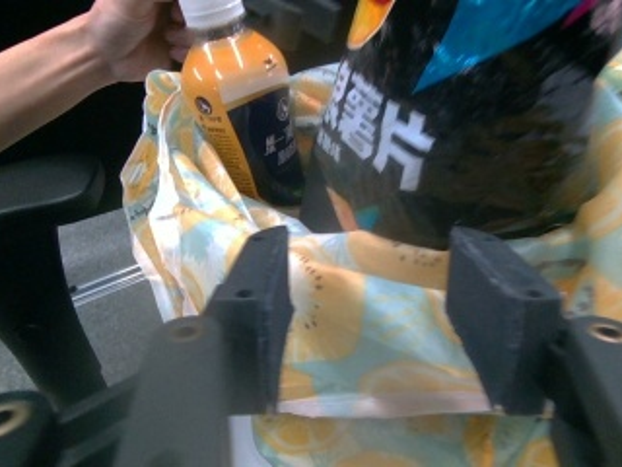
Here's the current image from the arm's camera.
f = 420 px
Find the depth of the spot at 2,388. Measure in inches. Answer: roughly 47.4 inches
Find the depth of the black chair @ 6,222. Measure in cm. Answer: roughly 31.9 centimeters
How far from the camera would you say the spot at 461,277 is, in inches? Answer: roughly 3.7 inches
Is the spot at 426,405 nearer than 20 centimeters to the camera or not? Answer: yes
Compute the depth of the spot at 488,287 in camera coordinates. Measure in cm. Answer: roughly 8.0 centimeters
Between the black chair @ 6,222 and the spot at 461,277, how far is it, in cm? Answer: roughly 34.2 centimeters
